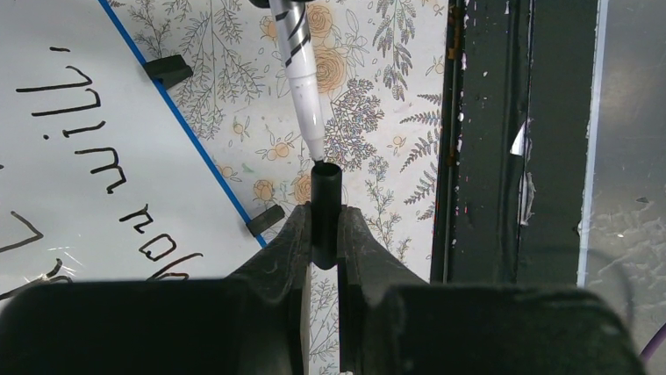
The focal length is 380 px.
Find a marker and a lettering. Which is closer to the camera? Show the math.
Marker: at (289, 10), depth ≈ 10.6 cm
Lettering: at (95, 150), depth ≈ 24.9 cm
Depths: 10.6 < 24.9
Closer to the camera: marker
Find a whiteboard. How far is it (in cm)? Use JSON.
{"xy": [100, 201], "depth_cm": 24.0}
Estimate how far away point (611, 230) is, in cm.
35.0
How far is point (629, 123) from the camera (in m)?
0.343
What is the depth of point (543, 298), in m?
0.033
